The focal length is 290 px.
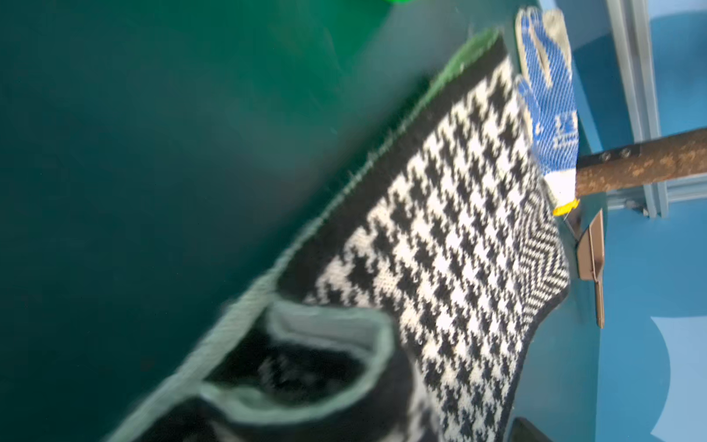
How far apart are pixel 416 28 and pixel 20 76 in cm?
19.6

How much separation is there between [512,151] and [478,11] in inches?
4.92

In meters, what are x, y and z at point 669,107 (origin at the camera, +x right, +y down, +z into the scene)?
(0.503, -0.168, 0.476)

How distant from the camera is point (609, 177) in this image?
15.42 inches

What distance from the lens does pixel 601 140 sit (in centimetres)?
52.2

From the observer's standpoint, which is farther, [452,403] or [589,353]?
[589,353]

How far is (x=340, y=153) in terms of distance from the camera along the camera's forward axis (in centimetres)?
15.5

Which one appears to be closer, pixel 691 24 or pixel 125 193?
pixel 125 193

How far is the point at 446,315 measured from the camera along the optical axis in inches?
7.00

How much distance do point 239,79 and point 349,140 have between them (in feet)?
0.19

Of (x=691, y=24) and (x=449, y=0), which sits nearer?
(x=449, y=0)

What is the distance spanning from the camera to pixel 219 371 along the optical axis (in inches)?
4.01

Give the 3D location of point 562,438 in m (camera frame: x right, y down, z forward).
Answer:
(0.294, 0.286, 0.378)

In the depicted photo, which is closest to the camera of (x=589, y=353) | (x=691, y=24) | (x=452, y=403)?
(x=452, y=403)

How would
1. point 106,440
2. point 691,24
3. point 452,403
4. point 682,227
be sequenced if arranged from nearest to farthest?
point 106,440 → point 452,403 → point 691,24 → point 682,227

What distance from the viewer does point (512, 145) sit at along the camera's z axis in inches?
9.08

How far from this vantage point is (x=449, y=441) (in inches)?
6.74

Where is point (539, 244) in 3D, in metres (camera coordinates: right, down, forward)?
(0.173, 0.022, 0.269)

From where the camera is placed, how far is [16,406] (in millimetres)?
76

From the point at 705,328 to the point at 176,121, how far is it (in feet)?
2.77

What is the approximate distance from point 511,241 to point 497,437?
0.19m

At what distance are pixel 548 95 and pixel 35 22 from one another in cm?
39.2

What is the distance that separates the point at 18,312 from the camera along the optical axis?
0.259ft
